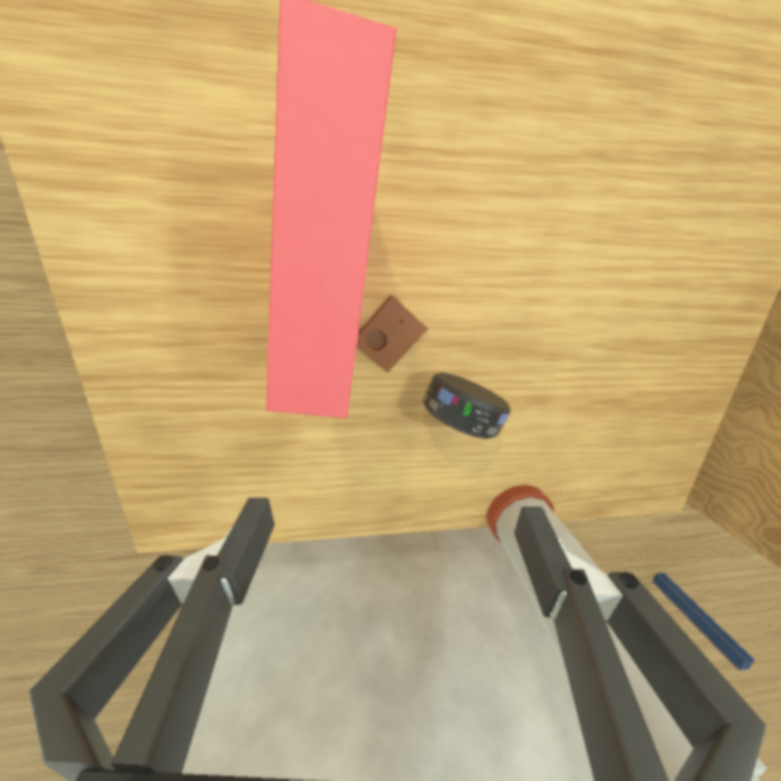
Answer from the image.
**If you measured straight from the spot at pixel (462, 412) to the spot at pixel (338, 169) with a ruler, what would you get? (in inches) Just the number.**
8.5

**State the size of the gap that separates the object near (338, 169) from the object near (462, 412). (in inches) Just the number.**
3.6

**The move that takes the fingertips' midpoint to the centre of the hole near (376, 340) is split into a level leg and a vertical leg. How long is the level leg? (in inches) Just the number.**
1.0

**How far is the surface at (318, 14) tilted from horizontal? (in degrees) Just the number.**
1

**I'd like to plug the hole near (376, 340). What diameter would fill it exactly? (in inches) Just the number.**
0.8

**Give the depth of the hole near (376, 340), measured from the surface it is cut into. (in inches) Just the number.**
0.3

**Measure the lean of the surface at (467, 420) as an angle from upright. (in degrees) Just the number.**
73

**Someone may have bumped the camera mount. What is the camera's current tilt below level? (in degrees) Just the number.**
68

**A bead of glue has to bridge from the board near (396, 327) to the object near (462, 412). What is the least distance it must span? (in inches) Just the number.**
1.4

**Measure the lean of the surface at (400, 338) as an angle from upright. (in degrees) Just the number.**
90

